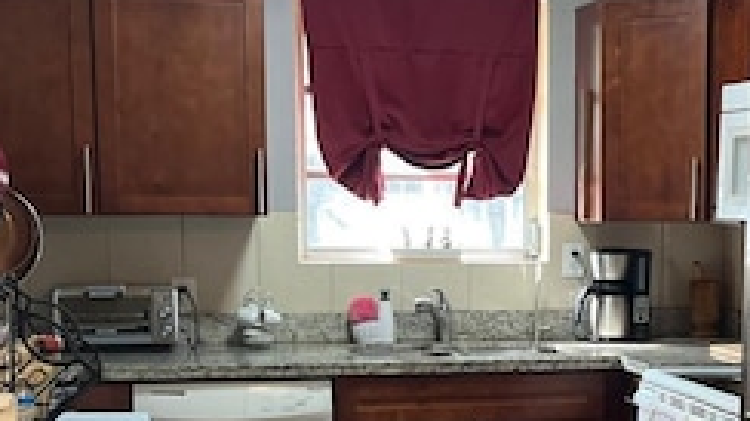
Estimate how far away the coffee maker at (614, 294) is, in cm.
523.4
